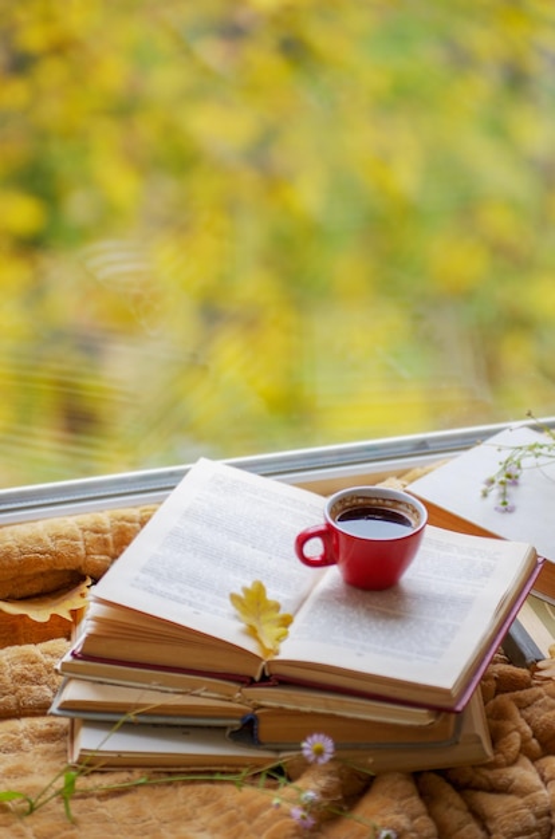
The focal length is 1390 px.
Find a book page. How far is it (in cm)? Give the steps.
Position in the image: (413, 611)
Endpoints: (276, 668), (534, 563)
Span in pixels = sqrt((534 - 276)^2 + (668 - 563)^2) = 279 px
Actual span ≈ 16.6 cm
Depth = focal length * actual span / span in pixels = 1390 * 16.6 / 279 = 82.7 cm
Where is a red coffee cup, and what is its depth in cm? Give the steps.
Position in the image: (366, 535)
Endpoints: (296, 554), (426, 519)
Span in pixels = sqrt((426 - 296)^2 + (554 - 519)^2) = 135 px
Actual span ≈ 8.4 cm
Depth = focal length * actual span / span in pixels = 1390 * 8.4 / 135 = 86.5 cm
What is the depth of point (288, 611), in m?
0.843
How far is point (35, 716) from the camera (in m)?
0.870
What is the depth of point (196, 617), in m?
0.822
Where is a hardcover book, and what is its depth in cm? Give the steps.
Position in the image: (323, 609)
Endpoints: (102, 581), (508, 621)
Span in pixels = sqrt((508 - 102)^2 + (621 - 581)^2) = 408 px
Actual span ≈ 24.5 cm
Depth = focal length * actual span / span in pixels = 1390 * 24.5 / 408 = 83.5 cm
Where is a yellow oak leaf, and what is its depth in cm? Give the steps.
Position in the image: (262, 617)
Endpoints: (244, 586), (278, 652)
Span in pixels = sqrt((278 - 244)^2 + (652 - 586)^2) = 74 px
Actual span ≈ 4.3 cm
Depth = focal length * actual span / span in pixels = 1390 * 4.3 / 74 = 80.8 cm
